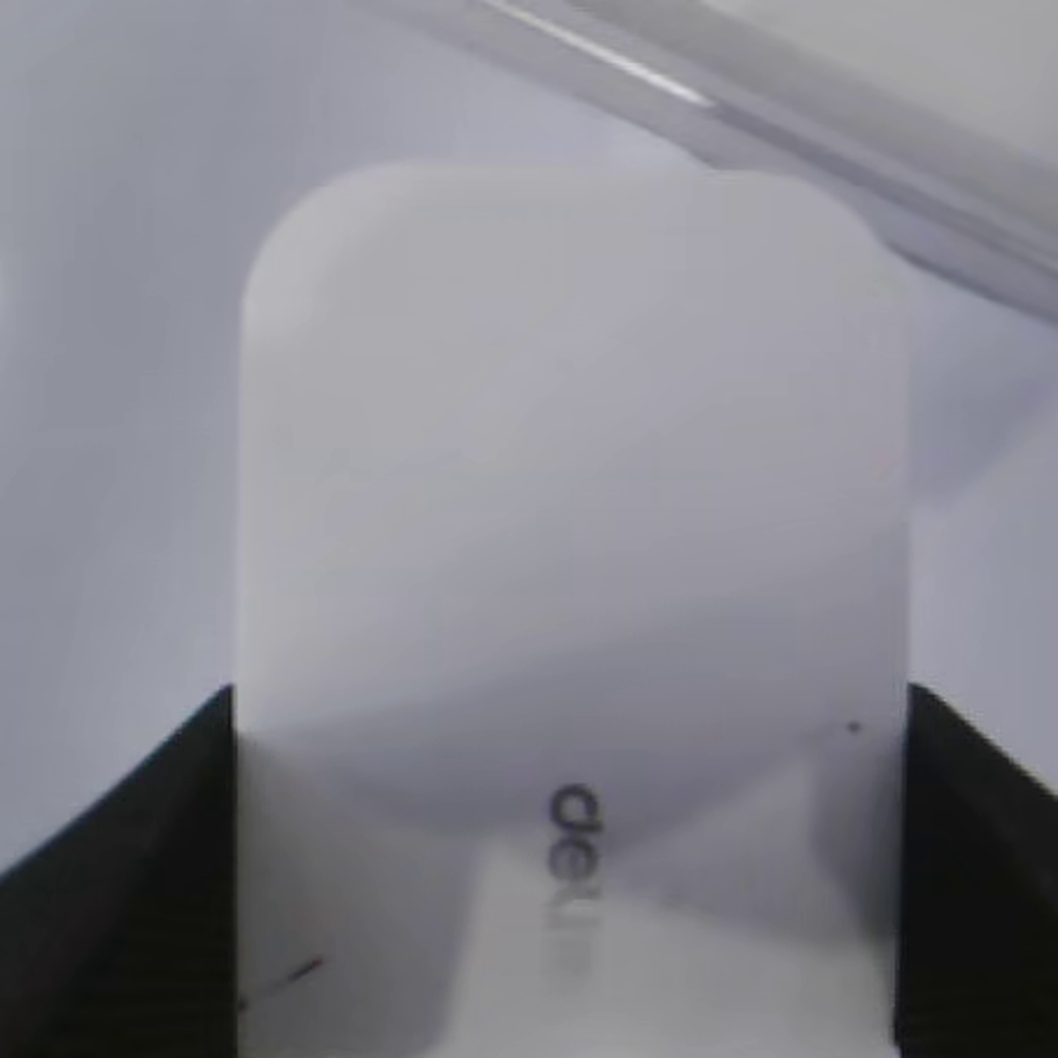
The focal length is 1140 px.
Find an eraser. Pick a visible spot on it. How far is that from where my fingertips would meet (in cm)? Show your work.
Where the fingertips would meet: at (567, 757), depth: about 12.1 cm
Eraser: at (574, 586), depth: about 10.5 cm
Ahead = object depth - fingertip depth = 10.5 - 12.1 = -1.6 cm
Right of the fingertips: about 0.1 cm
Down from the fingertips: about -1.9 cm
Total distance = sqrt(ahead^2 + right^2 + down^2) = sqrt((-1.6)^2 + 0.1^2 + (-1.9)^2) = 2.5 cm
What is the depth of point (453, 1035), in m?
0.11
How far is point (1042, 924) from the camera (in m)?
0.08
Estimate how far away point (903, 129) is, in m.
0.24
